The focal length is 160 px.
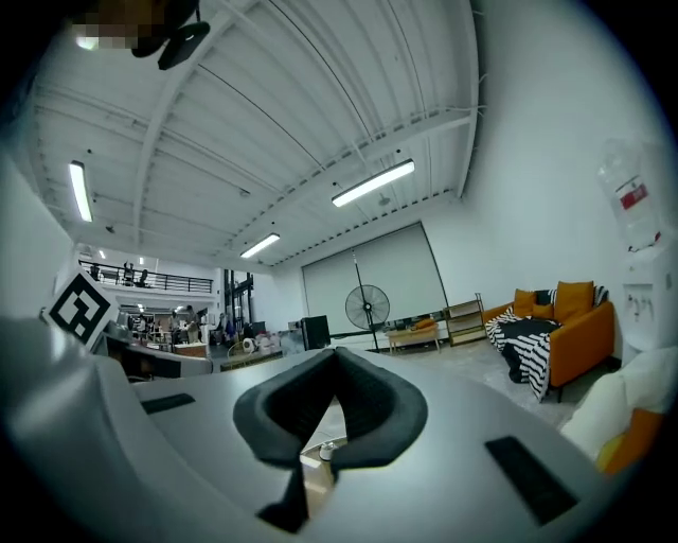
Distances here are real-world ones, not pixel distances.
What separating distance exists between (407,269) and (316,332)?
2261 mm

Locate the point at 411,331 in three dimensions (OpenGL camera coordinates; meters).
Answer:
(1.279, -1.072, -2.509)

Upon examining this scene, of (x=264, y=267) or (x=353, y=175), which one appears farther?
(x=264, y=267)

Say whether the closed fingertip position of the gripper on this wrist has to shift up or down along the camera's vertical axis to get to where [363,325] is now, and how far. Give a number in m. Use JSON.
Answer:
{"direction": "down", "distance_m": 0.928}

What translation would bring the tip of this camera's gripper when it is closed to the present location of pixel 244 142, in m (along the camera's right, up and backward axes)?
(-0.991, 1.411, -1.203)

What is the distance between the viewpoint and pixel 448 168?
210.5 cm

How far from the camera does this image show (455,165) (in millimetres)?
2051

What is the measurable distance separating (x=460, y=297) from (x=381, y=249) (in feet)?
6.292

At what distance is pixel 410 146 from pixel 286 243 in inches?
125.97

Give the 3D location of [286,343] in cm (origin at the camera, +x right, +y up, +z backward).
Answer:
(-127.1, -186.0, -372.0)

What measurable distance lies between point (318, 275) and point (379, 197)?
257.0 cm

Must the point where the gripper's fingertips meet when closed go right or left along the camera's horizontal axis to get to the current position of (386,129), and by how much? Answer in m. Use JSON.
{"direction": "right", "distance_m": 0.572}

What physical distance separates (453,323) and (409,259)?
1567mm

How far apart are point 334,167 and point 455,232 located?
259.3cm

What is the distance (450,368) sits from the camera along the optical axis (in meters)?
1.573

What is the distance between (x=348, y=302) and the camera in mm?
2868

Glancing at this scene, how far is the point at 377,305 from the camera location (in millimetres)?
2613

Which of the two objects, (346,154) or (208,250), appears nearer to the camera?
(346,154)

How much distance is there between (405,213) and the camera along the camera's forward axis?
3229 millimetres

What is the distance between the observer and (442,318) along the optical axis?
2.795 metres

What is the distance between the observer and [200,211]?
2.031 meters

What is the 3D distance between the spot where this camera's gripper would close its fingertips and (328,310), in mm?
4130

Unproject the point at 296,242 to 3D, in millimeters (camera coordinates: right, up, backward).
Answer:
(-1007, 656, -3830)

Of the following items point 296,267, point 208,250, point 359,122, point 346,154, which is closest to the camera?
point 359,122

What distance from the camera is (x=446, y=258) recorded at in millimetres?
2780

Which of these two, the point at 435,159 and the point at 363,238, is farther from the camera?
the point at 363,238

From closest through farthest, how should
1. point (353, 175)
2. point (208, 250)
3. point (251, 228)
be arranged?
1. point (353, 175)
2. point (251, 228)
3. point (208, 250)
